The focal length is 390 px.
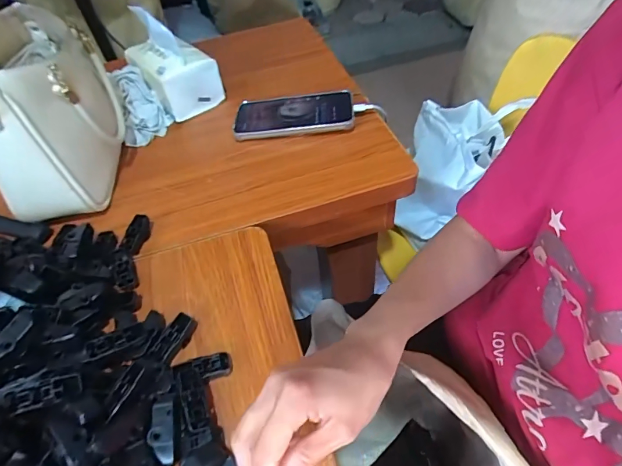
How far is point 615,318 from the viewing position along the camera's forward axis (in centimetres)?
23.0

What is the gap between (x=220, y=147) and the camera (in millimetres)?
538

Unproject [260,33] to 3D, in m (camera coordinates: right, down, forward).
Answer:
(-0.091, -0.361, 0.713)

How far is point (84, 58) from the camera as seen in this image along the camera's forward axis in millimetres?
454

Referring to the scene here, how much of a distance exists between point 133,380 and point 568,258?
326mm

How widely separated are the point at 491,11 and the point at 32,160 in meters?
1.076

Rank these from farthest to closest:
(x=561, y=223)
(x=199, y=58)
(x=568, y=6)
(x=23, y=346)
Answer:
1. (x=568, y=6)
2. (x=199, y=58)
3. (x=23, y=346)
4. (x=561, y=223)

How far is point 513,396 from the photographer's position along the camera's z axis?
0.325 meters

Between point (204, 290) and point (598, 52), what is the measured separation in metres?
0.368

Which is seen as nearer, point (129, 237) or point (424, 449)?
point (129, 237)

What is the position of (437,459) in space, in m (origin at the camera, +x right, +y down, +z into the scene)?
(0.181, 0.325, 0.565)

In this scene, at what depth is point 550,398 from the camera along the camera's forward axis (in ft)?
1.014

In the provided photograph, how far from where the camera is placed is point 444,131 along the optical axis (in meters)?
0.666

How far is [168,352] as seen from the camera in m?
0.345

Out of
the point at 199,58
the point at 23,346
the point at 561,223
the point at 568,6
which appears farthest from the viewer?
the point at 568,6

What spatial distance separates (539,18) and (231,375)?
111.6 centimetres

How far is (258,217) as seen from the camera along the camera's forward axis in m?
0.457

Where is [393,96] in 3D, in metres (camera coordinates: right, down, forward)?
(0.345, -0.572, 1.653)

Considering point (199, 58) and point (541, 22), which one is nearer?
point (199, 58)

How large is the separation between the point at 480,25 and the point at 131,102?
0.942m

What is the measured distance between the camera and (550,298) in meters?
0.334

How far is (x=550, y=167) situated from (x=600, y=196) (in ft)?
0.155
